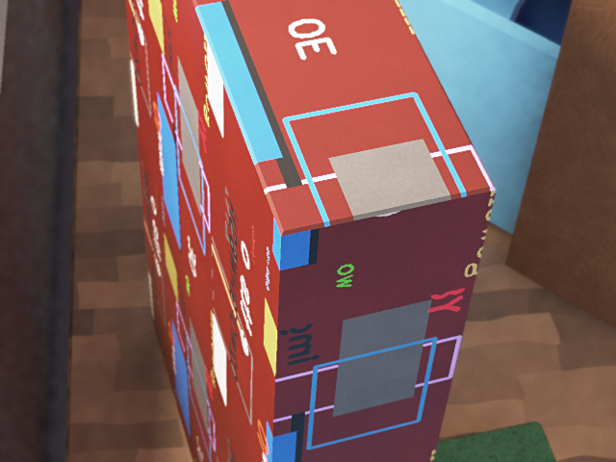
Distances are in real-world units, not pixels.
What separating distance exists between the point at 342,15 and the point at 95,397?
0.317 meters

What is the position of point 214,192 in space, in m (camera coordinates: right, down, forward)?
(-0.027, -0.011, 0.386)

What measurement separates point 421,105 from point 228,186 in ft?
0.194

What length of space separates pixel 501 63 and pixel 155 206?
0.176 m

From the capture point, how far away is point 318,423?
377 mm

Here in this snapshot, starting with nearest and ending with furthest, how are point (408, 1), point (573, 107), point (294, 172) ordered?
point (294, 172)
point (573, 107)
point (408, 1)

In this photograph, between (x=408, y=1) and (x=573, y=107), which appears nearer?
(x=573, y=107)

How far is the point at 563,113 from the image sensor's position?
1.911 feet

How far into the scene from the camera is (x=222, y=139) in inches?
13.92

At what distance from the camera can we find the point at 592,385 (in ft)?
2.085

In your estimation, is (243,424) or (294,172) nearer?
(294,172)

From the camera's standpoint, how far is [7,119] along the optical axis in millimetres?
526

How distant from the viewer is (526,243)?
65.4cm

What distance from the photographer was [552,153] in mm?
603

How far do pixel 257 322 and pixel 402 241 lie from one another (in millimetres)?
58

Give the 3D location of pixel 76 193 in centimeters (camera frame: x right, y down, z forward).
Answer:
(-11.9, -1.9, 69.6)

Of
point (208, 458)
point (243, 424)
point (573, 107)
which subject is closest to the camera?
point (243, 424)

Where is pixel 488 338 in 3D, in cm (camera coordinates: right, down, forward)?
(8.7, 5.2, 65.0)

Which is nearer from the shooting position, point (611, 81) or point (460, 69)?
point (611, 81)

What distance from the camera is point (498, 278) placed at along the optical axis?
67.3cm

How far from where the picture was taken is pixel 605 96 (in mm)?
561

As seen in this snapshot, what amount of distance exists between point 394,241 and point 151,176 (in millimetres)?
222

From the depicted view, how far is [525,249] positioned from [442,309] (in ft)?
1.032
